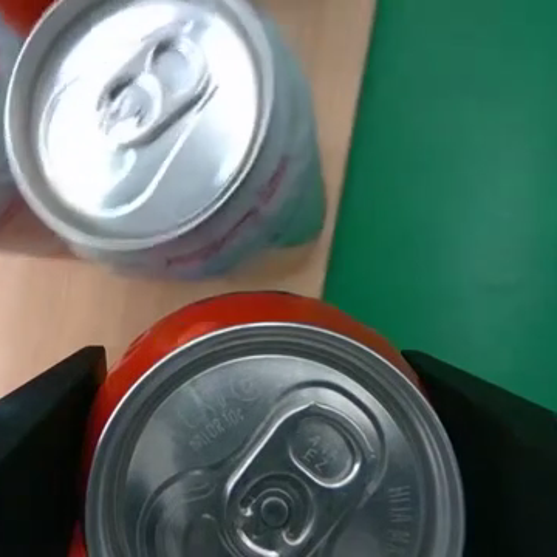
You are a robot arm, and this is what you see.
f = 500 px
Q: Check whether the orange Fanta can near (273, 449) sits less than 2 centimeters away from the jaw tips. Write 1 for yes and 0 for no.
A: 0
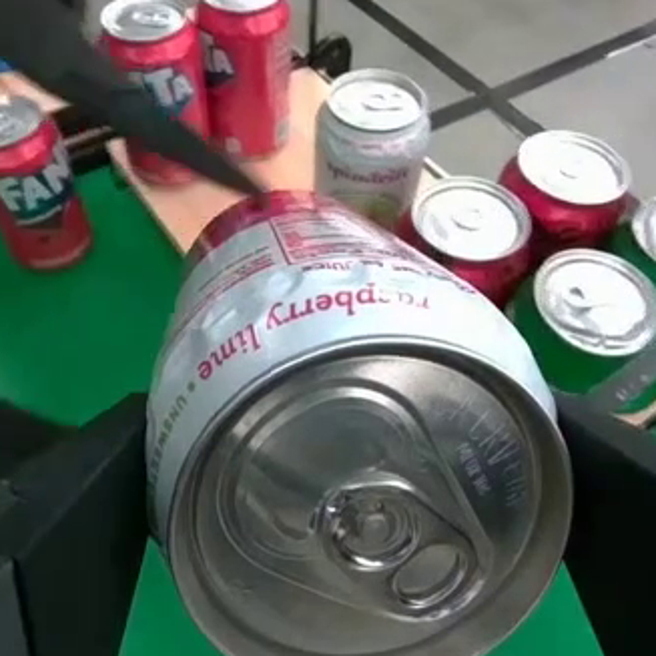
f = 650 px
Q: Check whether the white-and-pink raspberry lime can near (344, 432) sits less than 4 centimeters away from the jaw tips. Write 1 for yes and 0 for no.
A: 1
